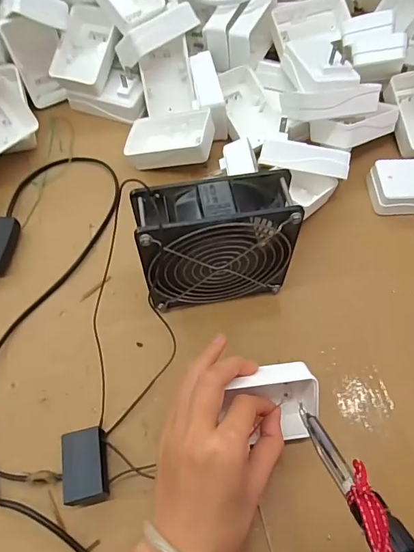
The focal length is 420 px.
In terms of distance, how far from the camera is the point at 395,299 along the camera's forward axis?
391 millimetres

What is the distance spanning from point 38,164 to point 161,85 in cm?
16.7

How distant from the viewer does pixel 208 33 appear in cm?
47.2

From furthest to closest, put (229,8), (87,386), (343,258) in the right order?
(229,8), (343,258), (87,386)

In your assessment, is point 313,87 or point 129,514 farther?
point 313,87

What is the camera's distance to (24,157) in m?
0.473

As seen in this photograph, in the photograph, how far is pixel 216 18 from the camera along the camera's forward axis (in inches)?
18.55

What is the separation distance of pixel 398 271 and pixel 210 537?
295 millimetres

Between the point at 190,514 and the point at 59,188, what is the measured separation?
342 mm

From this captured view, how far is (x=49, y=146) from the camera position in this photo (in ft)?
1.580

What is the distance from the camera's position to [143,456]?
0.319m

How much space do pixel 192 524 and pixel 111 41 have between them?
478 millimetres

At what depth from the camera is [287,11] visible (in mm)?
500

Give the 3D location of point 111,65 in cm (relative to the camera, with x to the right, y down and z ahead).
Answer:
(-10.8, -24.0, 48.8)

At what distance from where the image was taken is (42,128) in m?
0.493

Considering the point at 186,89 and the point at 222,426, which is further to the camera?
the point at 186,89

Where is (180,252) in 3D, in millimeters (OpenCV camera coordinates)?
(-19, -17, 305)

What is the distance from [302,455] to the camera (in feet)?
1.027

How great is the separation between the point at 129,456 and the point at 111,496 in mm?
30

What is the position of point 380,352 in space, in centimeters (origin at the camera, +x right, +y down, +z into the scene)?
(15.5, 6.8, 36.4)

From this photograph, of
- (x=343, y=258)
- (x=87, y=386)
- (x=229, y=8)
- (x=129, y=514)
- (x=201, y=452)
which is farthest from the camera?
(x=229, y=8)

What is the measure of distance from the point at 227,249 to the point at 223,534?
191 millimetres

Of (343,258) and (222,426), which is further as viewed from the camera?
(343,258)
